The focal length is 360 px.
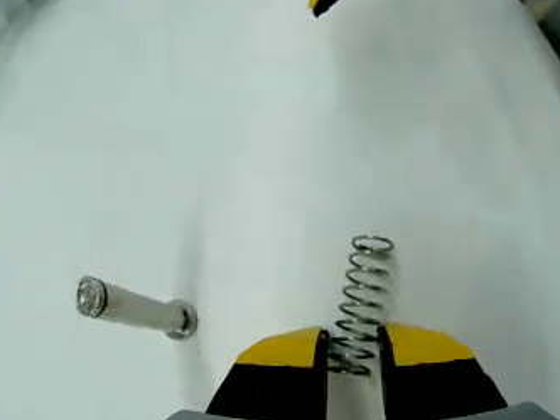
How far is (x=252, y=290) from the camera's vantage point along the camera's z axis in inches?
5.72

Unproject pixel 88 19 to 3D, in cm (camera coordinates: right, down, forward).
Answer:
(-19.3, -16.9, 27.2)

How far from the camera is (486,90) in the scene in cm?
15.5

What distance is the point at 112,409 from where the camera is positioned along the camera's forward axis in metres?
0.14

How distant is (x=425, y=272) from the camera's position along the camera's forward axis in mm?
132

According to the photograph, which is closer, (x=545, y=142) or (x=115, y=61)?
(x=545, y=142)

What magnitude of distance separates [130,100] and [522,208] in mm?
225

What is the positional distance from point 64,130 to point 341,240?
198mm

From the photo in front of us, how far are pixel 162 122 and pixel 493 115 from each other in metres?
0.18

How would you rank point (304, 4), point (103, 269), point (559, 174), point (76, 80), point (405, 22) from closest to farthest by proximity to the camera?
point (559, 174) → point (103, 269) → point (405, 22) → point (304, 4) → point (76, 80)

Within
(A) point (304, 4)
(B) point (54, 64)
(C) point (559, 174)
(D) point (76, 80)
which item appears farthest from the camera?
(B) point (54, 64)

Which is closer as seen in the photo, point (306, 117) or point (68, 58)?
point (306, 117)

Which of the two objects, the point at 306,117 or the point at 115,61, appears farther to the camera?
the point at 115,61

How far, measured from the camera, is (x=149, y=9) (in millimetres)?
249

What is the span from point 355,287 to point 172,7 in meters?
0.24

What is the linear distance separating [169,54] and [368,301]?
19.3cm

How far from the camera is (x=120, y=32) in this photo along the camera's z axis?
0.24 meters

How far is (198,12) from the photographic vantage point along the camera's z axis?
230 millimetres

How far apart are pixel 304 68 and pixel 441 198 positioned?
0.10 meters

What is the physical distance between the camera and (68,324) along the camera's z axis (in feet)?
0.52

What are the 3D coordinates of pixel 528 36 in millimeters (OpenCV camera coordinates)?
(152, -106, 163)

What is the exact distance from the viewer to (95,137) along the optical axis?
0.20 meters

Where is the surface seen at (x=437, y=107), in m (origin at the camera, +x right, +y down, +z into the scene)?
(0.077, -0.050, 0.158)
